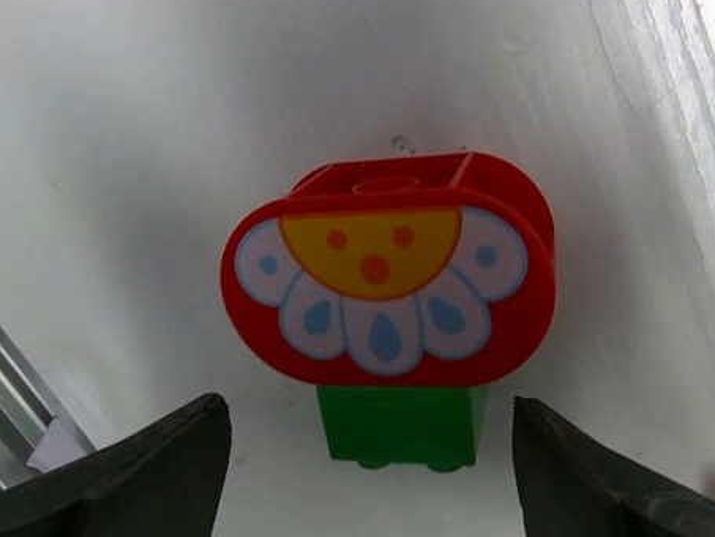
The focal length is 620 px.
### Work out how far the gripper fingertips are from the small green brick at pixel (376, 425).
2.2 centimeters

